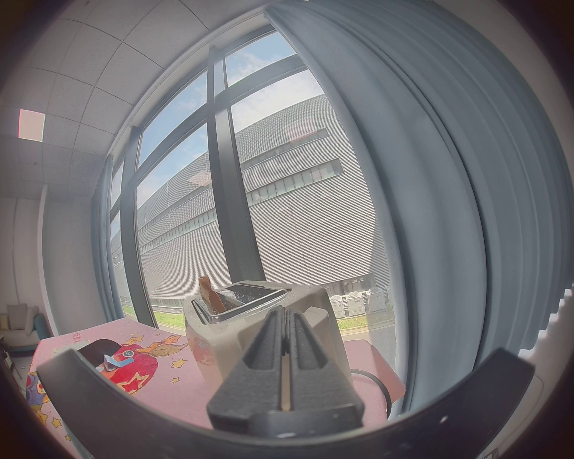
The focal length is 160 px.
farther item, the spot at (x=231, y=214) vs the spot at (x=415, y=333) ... the spot at (x=231, y=214)
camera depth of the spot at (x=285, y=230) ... 23 in
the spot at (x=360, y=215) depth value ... 20 in
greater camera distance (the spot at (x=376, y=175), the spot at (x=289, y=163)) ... the spot at (x=289, y=163)
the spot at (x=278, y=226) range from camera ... 24 in
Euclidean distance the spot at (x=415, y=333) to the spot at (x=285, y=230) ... 21 in
